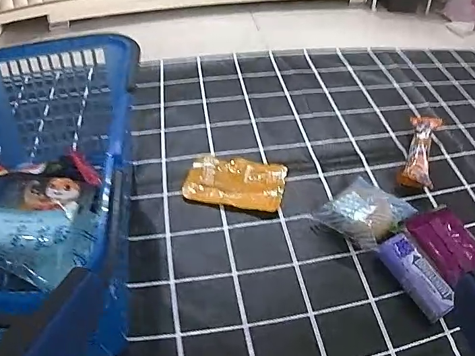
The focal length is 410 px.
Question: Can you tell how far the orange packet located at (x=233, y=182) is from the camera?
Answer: 37.9 cm

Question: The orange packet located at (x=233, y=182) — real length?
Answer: 9.2 cm

